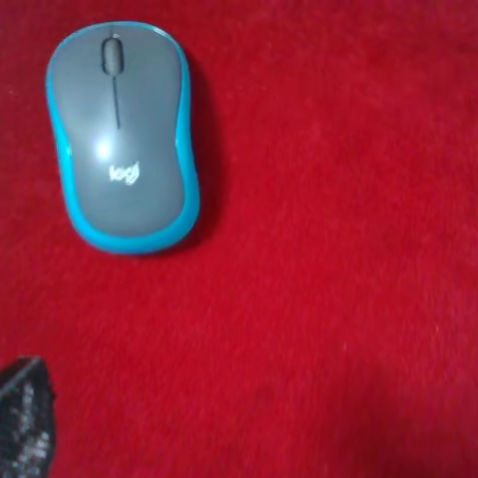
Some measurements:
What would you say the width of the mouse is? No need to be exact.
It measures about 5 cm.

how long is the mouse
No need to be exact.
I'd guess 9 cm.

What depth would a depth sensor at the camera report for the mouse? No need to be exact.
Estimated at 24 cm.

